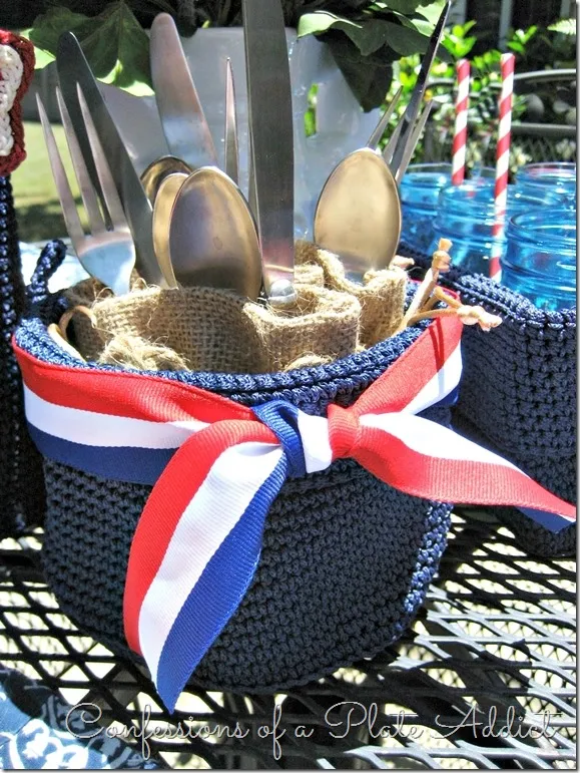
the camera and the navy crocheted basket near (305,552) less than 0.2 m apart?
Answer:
No.
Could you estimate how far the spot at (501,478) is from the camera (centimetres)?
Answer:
Maybe 39.1 cm.
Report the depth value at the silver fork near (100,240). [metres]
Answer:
0.434 m.
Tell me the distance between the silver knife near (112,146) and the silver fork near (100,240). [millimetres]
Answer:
Estimated: 36 mm.
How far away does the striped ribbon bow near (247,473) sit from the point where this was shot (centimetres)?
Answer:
Approximately 35.9 cm.
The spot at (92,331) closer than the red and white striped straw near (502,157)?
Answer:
Yes.
